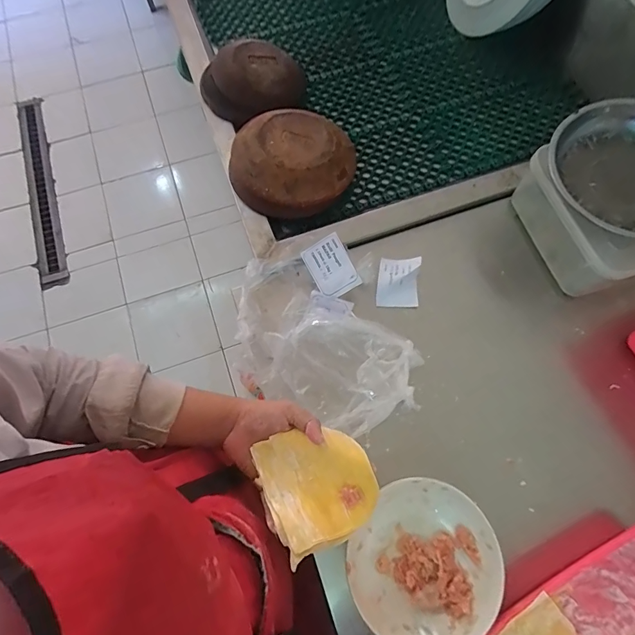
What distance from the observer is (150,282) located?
4.895 ft

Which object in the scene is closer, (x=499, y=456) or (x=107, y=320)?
(x=499, y=456)

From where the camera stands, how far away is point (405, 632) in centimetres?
42.4

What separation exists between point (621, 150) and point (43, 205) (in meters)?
1.891

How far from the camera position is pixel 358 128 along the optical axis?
699 mm

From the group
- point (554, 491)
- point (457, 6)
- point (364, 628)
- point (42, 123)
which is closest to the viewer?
point (364, 628)

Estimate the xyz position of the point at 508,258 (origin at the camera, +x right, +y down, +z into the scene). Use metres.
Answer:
(0.301, -0.093, 0.610)

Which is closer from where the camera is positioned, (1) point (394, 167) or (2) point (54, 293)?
(1) point (394, 167)

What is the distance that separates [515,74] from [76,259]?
1.539 meters

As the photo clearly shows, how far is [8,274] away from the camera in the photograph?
1482 millimetres

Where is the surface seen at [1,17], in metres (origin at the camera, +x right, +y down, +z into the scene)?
(-1.544, -1.469, 1.886)

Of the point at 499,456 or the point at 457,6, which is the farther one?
the point at 457,6

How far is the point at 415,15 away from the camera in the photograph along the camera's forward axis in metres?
0.795

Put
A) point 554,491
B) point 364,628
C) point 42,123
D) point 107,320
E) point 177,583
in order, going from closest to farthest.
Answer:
point 177,583, point 364,628, point 554,491, point 107,320, point 42,123

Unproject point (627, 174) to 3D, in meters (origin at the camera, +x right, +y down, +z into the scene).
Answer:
(0.430, -0.198, 0.535)

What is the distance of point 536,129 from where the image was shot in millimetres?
688

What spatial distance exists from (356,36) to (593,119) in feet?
1.623

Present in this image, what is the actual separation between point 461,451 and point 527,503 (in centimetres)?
9.9

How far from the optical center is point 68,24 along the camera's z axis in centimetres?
197.3

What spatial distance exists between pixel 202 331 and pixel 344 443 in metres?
1.092

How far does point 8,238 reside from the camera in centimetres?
154.3

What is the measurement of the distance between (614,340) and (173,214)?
174.3 centimetres

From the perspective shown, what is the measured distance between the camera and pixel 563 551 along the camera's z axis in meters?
0.477
